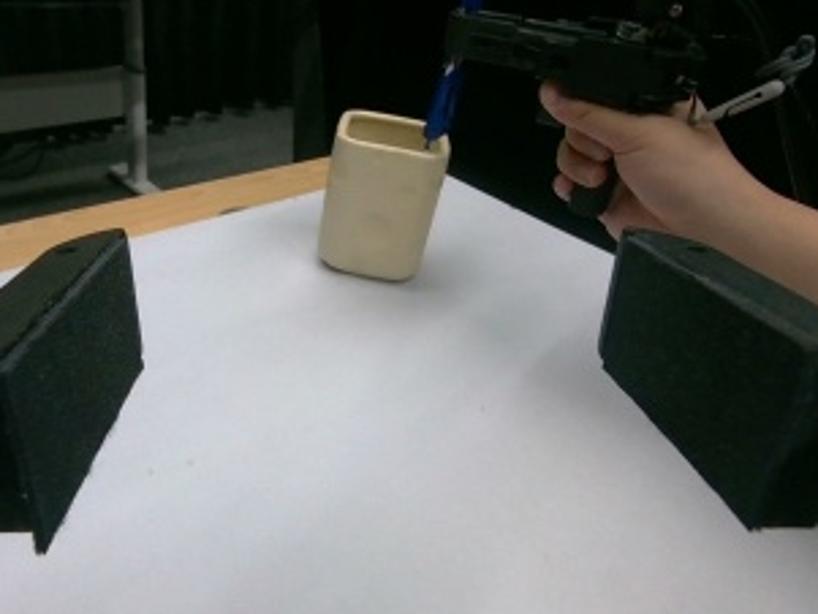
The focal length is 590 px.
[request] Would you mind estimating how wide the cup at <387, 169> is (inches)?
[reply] 3 inches
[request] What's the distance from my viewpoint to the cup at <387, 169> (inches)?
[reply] 16 inches
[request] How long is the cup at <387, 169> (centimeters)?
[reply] 12 centimeters
